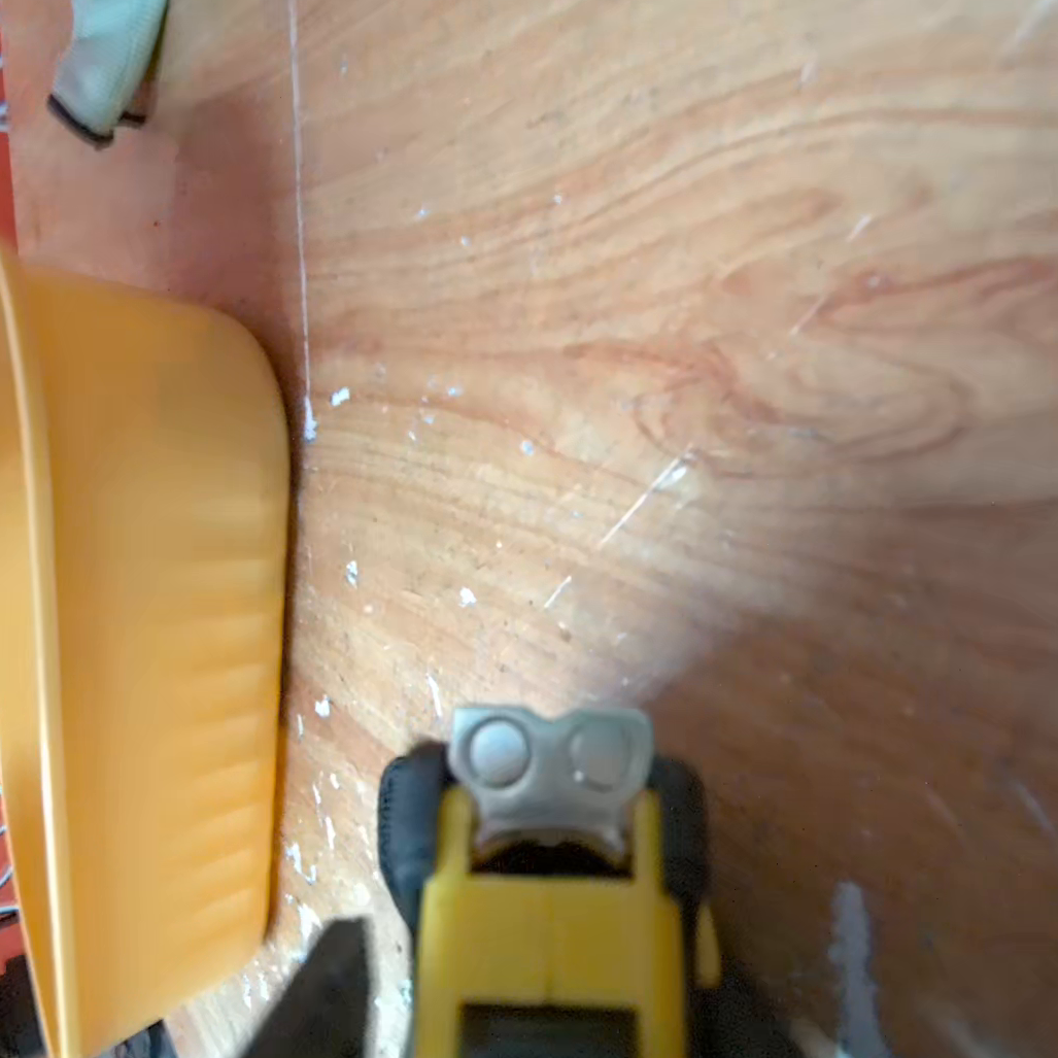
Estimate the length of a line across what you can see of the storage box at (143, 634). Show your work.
True size ≈ 20.8 cm
Edges: (117, 285), (172, 1010)
Apparent size = √((172 − 117)² + (1010 − 285)²) = 727 px
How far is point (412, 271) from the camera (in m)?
0.151
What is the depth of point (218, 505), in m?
0.182
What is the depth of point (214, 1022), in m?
0.327
